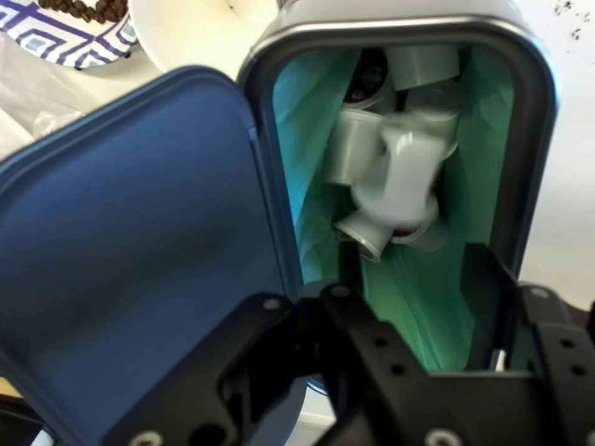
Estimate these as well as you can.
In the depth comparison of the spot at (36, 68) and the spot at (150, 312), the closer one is the spot at (150, 312).
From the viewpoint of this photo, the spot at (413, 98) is 11.1 inches away.
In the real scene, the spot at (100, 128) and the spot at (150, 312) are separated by 2.5 inches, point to point.
